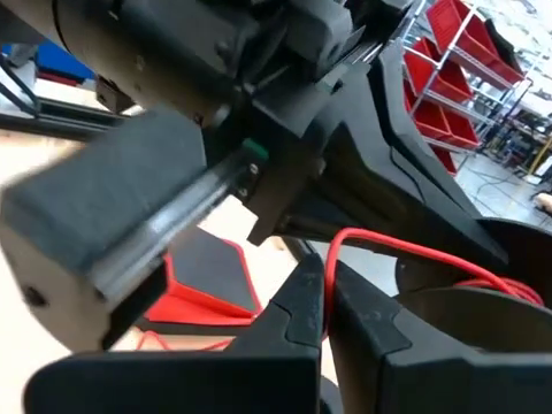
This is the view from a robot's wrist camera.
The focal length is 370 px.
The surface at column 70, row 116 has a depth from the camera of 509 millimetres.
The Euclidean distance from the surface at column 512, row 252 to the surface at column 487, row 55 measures 3188 millimetres.
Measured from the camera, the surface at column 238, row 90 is 101 millimetres away.
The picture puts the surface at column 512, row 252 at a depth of 114 millimetres.
